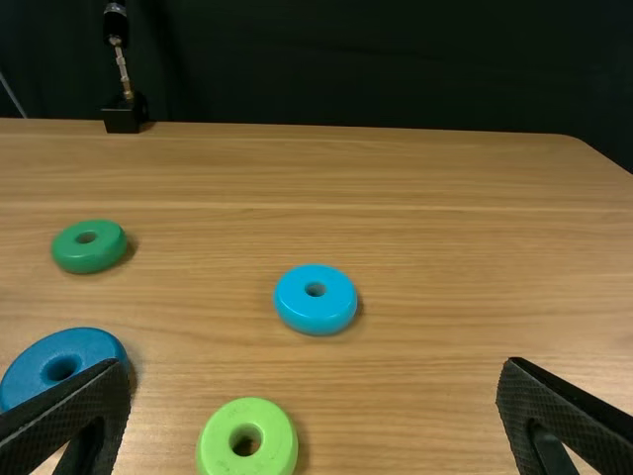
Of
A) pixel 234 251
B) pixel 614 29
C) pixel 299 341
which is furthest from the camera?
pixel 614 29

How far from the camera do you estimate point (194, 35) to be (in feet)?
1.975

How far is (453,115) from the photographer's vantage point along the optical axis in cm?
66.2

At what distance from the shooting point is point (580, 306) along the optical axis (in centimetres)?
31.8

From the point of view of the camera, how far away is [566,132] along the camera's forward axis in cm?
67.2

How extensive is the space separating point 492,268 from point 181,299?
27.3 centimetres

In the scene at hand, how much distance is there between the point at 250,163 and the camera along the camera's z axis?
489mm

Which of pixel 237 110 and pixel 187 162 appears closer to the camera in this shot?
pixel 187 162

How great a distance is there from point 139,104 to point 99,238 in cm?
32.3

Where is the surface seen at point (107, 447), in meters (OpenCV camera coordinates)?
(-0.046, 0.047, 0.086)

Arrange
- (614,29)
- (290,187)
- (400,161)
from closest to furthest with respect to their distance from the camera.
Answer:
(290,187) < (400,161) < (614,29)

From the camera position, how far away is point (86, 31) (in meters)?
0.569

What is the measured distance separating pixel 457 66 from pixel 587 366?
510 millimetres

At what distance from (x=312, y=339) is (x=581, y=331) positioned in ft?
0.694

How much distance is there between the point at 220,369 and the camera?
25.4 centimetres

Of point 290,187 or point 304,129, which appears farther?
point 304,129

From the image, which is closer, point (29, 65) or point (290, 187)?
point (290, 187)

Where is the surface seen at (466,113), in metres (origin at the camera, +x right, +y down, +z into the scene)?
(0.270, -0.218, 0.661)

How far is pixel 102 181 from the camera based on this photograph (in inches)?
17.26

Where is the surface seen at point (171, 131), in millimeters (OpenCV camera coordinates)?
(-203, -159, 561)

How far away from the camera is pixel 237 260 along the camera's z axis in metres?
0.341

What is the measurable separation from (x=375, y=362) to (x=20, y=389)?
214 millimetres

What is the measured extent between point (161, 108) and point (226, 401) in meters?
0.583
